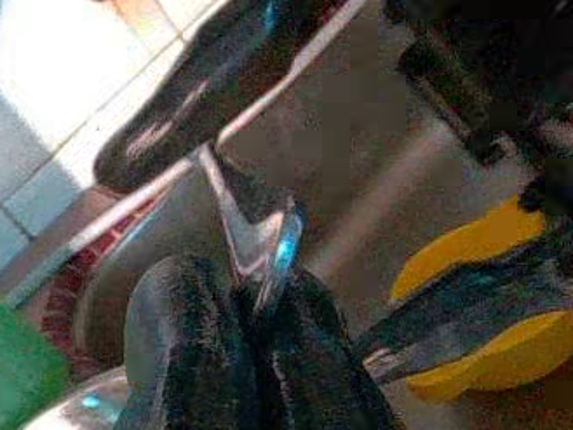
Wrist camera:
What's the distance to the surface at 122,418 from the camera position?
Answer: 70 millimetres, roughly.
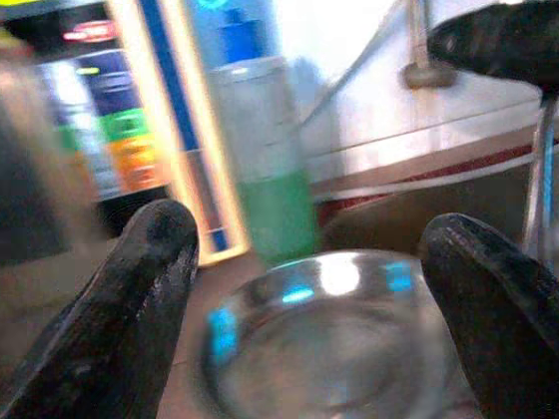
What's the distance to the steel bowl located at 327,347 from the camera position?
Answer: 254 millimetres, roughly.
